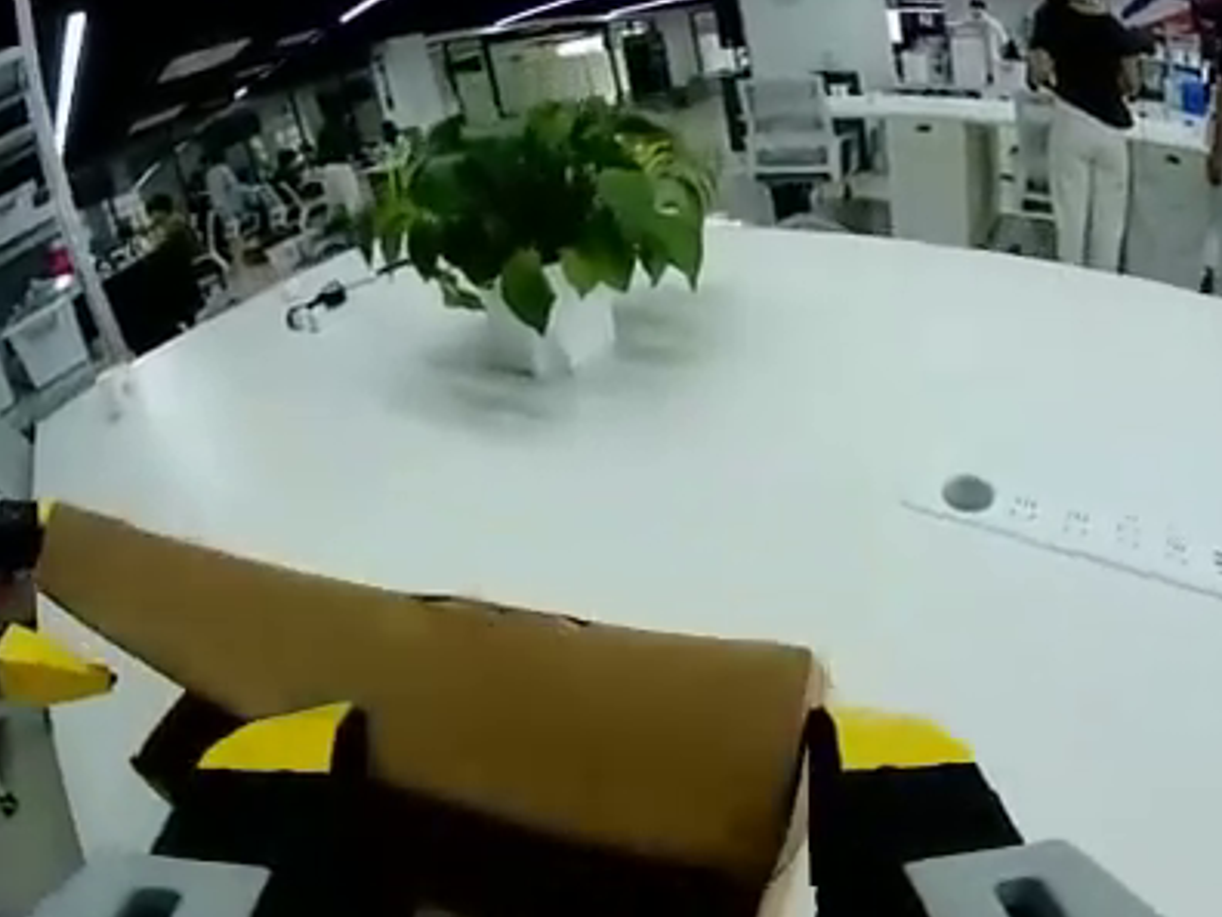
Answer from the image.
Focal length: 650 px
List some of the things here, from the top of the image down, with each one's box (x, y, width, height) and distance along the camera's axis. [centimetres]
1. white office chair: [741, 77, 101, 108]; 288.3 cm
2. white office chair: [991, 93, 64, 166]; 219.6 cm
3. green potted plant: [367, 99, 346, 275]; 58.0 cm
4. metal shelf: [3, 355, 99, 74]; 153.0 cm

